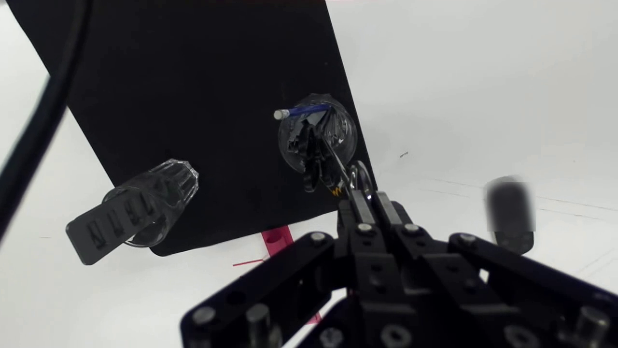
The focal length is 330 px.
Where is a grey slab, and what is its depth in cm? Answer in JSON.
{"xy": [108, 227], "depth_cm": 36.0}
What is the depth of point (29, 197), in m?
0.520
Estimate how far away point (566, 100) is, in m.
0.411
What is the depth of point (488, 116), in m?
0.425
